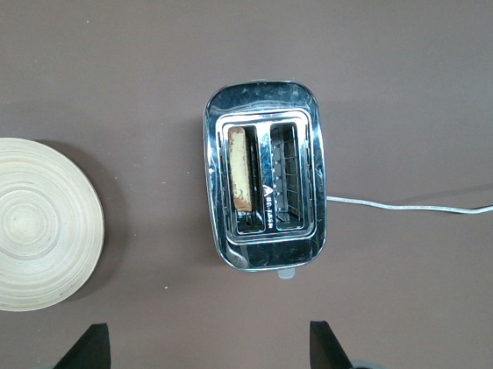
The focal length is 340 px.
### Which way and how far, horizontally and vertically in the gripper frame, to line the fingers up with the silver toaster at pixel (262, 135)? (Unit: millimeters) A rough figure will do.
Aligning the claw with the silver toaster at pixel (262, 135) in the end effector's frame takes 52 millimetres to the right and 116 millimetres up.

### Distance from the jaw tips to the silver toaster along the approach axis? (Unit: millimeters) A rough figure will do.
The silver toaster is 283 millimetres ahead.

